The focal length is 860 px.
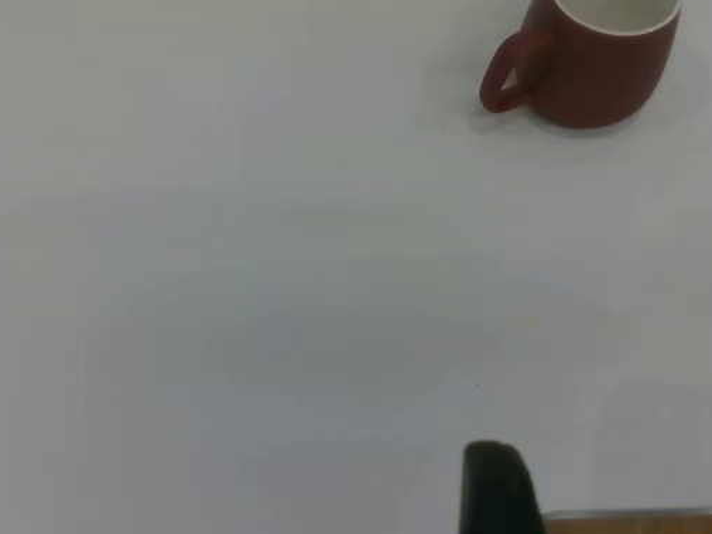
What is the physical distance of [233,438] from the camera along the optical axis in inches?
18.43

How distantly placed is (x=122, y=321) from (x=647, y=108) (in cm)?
35.9

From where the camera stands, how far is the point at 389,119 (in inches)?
22.28

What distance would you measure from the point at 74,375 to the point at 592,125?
34.7cm

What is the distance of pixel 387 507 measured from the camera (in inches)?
17.79

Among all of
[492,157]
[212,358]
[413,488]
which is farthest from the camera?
[492,157]

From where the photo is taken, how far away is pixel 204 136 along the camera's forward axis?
0.559 m

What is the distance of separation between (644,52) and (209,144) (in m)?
0.264

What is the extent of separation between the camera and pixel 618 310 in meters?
0.506

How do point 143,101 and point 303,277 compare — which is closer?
point 303,277

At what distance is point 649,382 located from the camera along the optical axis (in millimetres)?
486

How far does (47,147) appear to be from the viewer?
55.3 centimetres

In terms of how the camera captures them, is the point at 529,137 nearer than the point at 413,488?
No

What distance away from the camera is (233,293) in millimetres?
508

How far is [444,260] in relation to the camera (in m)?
0.520

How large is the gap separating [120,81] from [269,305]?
192 mm

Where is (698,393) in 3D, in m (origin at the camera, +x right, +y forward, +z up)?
(0.191, 0.483, -0.071)

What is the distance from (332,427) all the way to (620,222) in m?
0.218

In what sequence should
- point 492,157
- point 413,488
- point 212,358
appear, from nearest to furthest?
point 413,488 → point 212,358 → point 492,157

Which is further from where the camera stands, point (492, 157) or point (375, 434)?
point (492, 157)

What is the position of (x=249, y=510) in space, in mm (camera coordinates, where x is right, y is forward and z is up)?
(-56, 451, -128)

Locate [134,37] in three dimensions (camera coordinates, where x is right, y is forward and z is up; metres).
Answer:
(-0.149, 0.594, 0.154)

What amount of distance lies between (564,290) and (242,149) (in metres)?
0.219
